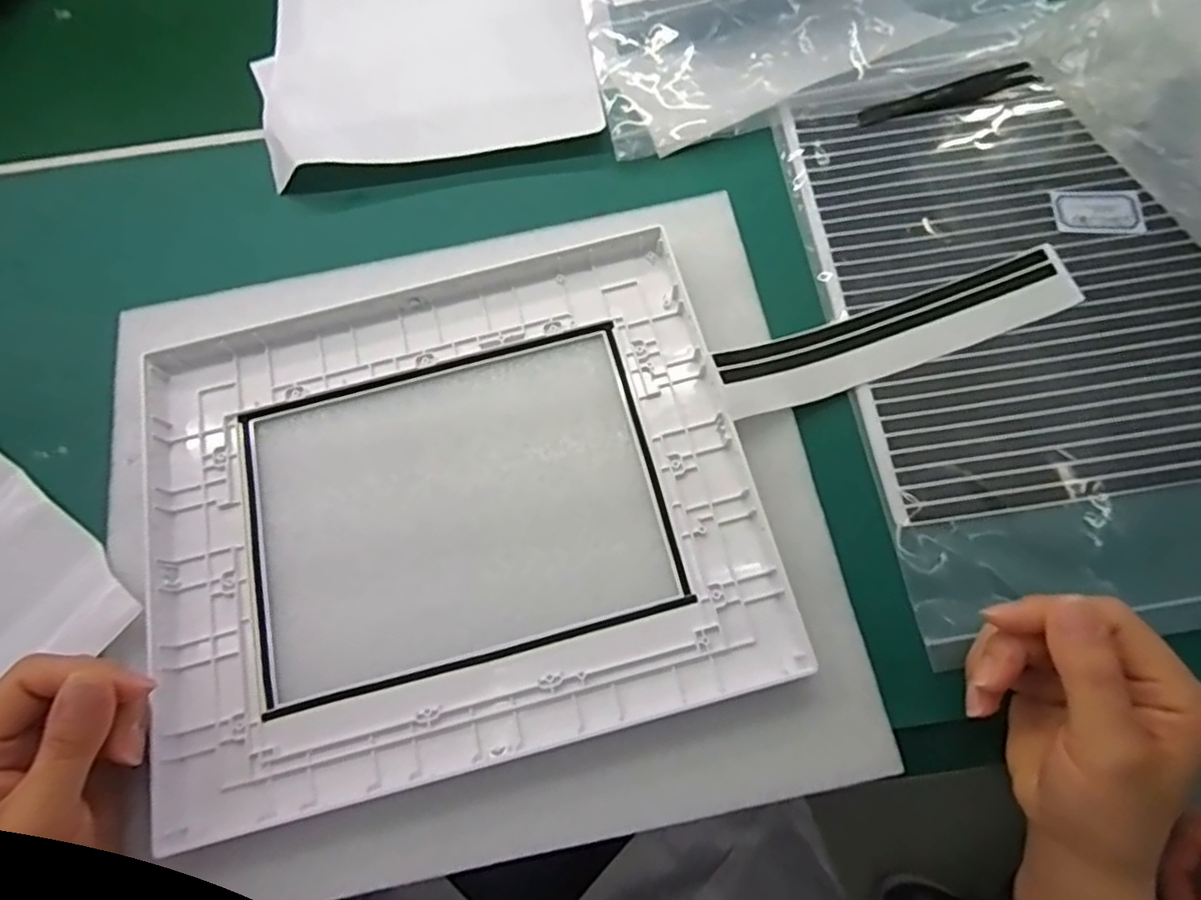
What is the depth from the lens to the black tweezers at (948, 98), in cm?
39.8
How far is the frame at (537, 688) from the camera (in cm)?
32.5
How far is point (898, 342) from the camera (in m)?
0.34
